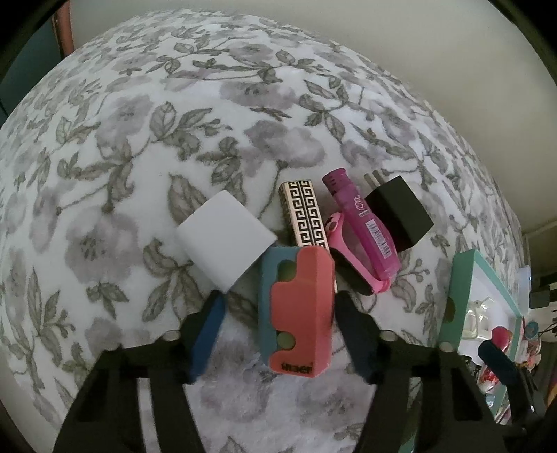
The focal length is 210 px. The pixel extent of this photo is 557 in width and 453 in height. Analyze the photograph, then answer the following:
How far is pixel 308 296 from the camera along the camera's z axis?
9.8 cm

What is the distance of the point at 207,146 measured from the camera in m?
0.149

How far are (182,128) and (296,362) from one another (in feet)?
0.611

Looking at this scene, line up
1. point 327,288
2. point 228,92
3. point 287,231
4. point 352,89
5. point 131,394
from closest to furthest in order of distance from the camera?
point 131,394 → point 327,288 → point 287,231 → point 228,92 → point 352,89

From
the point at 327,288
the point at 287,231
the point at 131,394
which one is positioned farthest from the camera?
the point at 287,231

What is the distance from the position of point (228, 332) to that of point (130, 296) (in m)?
0.068

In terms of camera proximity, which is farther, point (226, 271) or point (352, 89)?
point (352, 89)

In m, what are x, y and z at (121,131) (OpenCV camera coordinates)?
(-0.140, -0.097, 0.136)

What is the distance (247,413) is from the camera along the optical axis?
10.4 centimetres

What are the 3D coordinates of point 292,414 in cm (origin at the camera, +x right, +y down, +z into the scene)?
(1.0, 11.9, 11.0)

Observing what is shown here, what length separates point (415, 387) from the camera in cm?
13.1

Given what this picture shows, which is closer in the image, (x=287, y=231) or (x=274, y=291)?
(x=274, y=291)

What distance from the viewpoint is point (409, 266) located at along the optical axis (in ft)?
0.527

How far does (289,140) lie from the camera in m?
0.166

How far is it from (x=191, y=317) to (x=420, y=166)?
0.871ft

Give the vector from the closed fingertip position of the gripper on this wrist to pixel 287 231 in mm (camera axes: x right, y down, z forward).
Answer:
(7, -40, 13)

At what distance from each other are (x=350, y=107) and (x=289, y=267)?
0.202m

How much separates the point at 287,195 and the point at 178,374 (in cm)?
11.5

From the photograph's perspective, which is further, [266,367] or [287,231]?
[287,231]

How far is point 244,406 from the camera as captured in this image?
0.348 feet

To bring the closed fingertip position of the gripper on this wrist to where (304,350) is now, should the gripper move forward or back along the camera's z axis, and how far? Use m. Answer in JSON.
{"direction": "back", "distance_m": 0.033}

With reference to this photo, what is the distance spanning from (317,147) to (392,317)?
15.4 cm

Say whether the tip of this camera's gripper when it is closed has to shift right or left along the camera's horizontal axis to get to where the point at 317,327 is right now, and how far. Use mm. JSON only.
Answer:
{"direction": "right", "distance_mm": 19}

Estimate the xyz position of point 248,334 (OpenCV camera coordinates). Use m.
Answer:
(-0.018, 0.058, 0.121)

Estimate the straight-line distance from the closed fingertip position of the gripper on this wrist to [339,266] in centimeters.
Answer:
4.6

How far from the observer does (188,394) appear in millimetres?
101

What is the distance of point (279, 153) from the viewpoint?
0.526 ft
